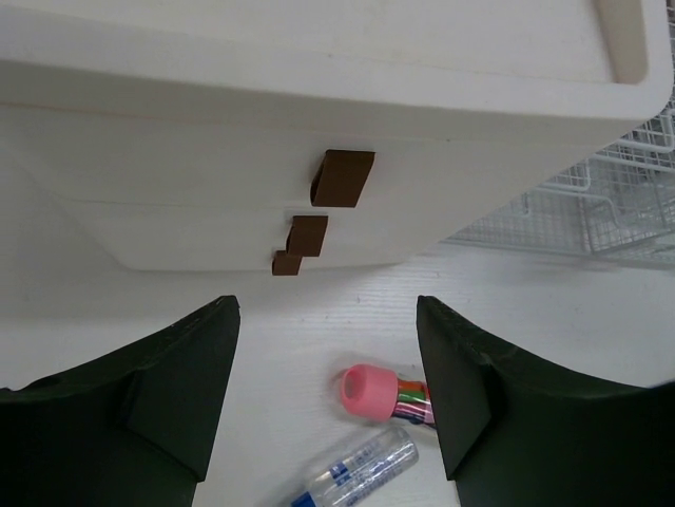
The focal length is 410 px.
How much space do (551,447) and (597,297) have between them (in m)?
0.48

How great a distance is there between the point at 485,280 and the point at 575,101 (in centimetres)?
28.8

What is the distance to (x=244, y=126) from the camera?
0.14 meters

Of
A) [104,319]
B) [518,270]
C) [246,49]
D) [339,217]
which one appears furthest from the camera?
[518,270]

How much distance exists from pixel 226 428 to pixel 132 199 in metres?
0.21

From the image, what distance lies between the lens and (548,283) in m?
0.45

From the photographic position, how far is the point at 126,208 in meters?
0.20

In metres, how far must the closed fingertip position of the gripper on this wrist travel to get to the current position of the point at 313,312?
0.22

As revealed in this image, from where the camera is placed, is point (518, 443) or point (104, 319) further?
point (104, 319)

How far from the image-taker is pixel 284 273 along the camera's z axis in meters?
0.33

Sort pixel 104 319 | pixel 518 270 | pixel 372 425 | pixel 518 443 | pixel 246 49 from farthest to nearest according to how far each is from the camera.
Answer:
pixel 518 270, pixel 372 425, pixel 104 319, pixel 246 49, pixel 518 443

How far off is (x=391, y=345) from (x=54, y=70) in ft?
1.07

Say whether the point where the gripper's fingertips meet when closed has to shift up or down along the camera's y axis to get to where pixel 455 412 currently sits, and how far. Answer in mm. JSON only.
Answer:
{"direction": "down", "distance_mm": 21}

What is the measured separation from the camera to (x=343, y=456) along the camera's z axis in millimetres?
345

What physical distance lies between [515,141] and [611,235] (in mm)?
406

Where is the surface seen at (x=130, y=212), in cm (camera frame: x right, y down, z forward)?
(-10.7, -2.4, 20.9)

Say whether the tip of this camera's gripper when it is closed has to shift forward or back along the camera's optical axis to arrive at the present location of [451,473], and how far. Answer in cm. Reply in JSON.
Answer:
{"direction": "back", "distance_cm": 4.6}

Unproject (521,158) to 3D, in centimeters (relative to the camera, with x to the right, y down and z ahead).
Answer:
(8.2, -4.6, 18.7)

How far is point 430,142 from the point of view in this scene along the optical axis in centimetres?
16.2

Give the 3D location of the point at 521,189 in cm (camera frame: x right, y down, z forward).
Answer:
(10.1, -3.9, 23.0)

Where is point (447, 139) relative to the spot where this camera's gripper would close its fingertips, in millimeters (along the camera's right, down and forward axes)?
(48, -63, 12)

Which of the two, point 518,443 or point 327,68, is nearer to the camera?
point 518,443

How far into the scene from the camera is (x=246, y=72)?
12.1 centimetres

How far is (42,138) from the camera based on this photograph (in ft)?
0.46

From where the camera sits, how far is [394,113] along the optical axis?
0.14 meters

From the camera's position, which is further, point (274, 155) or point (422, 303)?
point (274, 155)
